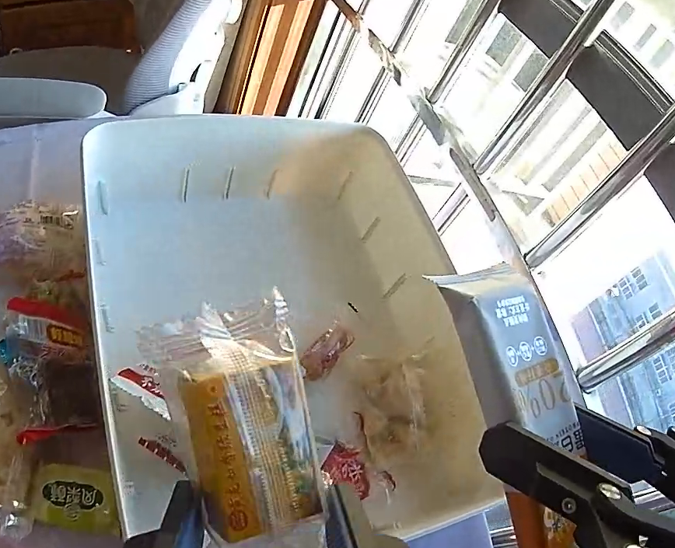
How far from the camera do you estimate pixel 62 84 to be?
1.416 ft

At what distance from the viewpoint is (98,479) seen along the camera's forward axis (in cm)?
23.7

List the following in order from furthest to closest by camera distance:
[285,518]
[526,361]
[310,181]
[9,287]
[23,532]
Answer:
[310,181] → [9,287] → [23,532] → [526,361] → [285,518]

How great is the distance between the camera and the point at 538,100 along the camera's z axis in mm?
402

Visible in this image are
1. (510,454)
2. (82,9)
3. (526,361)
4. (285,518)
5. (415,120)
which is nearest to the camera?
(285,518)

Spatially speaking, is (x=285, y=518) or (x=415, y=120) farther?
(x=415, y=120)

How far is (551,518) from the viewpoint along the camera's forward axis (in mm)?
135

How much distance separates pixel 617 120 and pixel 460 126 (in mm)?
205

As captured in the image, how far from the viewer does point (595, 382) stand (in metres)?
0.358

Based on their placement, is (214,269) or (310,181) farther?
(310,181)

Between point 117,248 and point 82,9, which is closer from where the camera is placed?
point 117,248

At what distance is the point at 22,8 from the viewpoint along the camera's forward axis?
0.748 metres

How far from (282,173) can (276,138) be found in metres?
0.042

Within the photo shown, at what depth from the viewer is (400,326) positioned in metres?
0.396

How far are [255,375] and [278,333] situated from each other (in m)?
0.018

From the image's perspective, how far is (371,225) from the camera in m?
0.423

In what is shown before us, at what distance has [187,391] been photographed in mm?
102

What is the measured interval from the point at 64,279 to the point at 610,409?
0.440 metres

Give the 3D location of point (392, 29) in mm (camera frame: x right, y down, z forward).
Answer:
(86, -340, 600)

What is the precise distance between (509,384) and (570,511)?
4.7 cm

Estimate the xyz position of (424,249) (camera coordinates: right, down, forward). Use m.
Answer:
(0.067, -0.020, 0.366)

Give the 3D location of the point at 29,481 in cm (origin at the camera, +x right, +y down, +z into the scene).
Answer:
(-17.6, 11.4, 21.4)

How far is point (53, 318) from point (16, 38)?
94.6 cm
